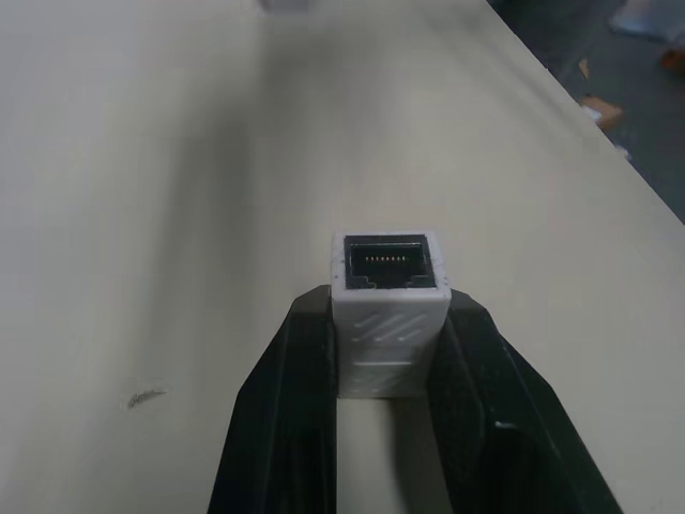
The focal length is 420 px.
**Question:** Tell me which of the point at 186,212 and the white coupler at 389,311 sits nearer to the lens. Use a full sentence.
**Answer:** Between the point at 186,212 and the white coupler at 389,311, the one more in the foreground is the white coupler at 389,311.

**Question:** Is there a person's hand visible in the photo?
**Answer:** No, there is no person's hand visible.

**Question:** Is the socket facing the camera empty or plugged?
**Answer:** Empty

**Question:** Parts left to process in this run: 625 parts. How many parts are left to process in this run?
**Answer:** There are 625 parts left to process.

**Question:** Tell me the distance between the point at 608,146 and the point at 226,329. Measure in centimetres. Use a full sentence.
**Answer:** The distance of the point at 608,146 from the point at 226,329 is about 16.9 centimeters.

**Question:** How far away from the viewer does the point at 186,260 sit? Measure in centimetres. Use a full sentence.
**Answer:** The point at 186,260 has a depth from the camera of 11.9 centimeters.

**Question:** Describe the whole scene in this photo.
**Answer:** Two black gripper fingers hold a small white block-shaped part with a network-style socket and a row of metal contacts. Below is a pale, smooth surface with a small dark scuff on the left. A darker area with a few blurry items is visible beyond the surface's edge at the upper right.

